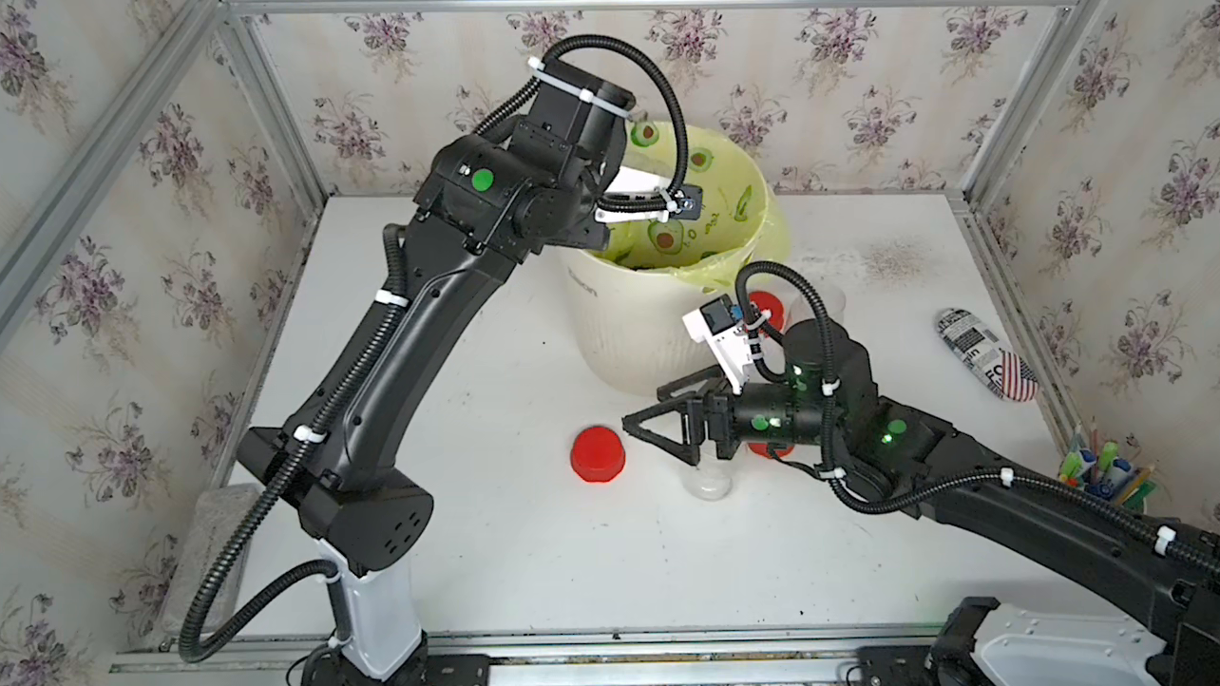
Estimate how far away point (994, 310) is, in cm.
108.9
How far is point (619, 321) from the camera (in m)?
0.851
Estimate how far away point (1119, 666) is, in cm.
50.8
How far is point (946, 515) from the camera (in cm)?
54.8
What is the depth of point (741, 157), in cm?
87.2
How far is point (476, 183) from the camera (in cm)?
45.3
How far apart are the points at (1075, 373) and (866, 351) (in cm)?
66.4
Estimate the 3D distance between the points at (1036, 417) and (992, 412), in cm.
5.6
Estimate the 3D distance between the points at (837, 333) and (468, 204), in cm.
33.5
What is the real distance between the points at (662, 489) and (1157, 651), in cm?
52.9
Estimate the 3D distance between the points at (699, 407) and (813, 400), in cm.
10.0
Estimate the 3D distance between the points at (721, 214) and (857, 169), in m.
0.443
